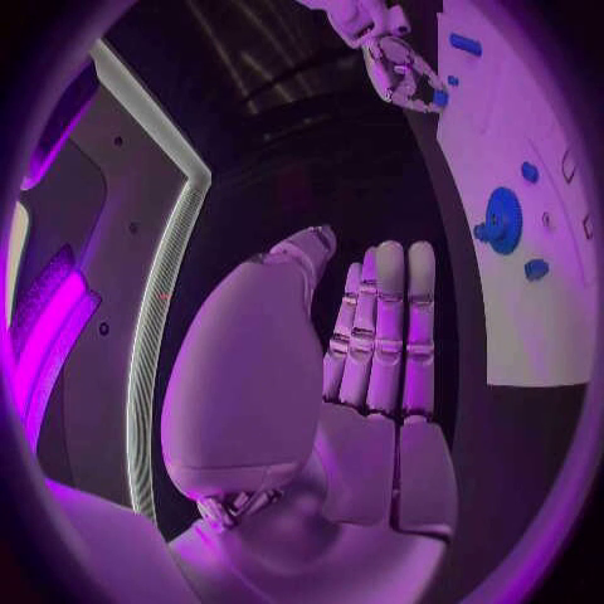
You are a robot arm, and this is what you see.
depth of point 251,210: 1.022 metres.
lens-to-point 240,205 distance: 1.085 metres.
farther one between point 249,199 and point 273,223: Point 249,199.
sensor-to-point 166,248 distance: 1.154 metres.
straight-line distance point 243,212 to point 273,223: 0.311 metres.
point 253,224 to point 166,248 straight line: 0.894 metres.
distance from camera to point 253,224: 0.973 metres.
